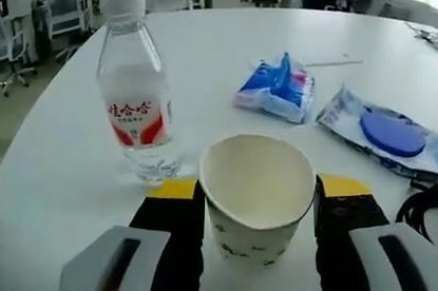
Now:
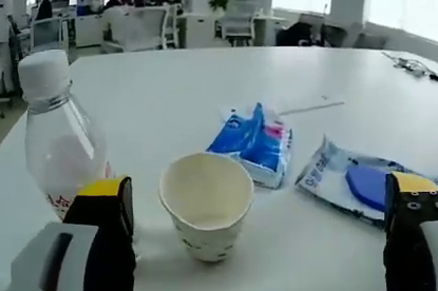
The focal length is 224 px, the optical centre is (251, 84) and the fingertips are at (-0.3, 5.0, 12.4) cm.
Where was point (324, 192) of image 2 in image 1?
[340, 129]
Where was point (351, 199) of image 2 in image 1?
[363, 138]
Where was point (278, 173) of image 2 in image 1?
[301, 111]
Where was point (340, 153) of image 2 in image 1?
[356, 101]
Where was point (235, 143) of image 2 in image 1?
[265, 85]
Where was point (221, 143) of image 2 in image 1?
[251, 86]
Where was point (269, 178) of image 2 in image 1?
[293, 114]
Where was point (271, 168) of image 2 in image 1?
[295, 104]
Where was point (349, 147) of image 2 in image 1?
[365, 97]
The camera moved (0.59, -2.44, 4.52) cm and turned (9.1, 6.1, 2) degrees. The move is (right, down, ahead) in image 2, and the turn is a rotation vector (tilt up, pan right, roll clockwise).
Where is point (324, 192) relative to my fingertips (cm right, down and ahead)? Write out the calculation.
Match in image 1: (340, 129)
Lens distortion: too large to triangulate
Depth by eye ~ 22.3 cm
Right of the camera ~ 8.2 cm
Down from the camera ~ 12.3 cm
Offset = (right, down, depth) - fingertips = (8.2, 12.3, 22.3) - (-0.3, 5.0, 12.4) = (8.5, 7.3, 9.9) cm
Would closing now pinch that exact spot? no
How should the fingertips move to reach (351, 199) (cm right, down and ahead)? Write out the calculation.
Match in image 1: (363, 138)
Lens distortion: too large to triangulate
Depth by eye ~ 21.2 cm
Right of the camera ~ 11.4 cm
Down from the camera ~ 13.2 cm
Offset = (right, down, depth) - fingertips = (11.4, 13.2, 21.2) - (-0.3, 5.0, 12.4) = (11.7, 8.2, 8.8) cm
Would closing now pinch that exact spot? no
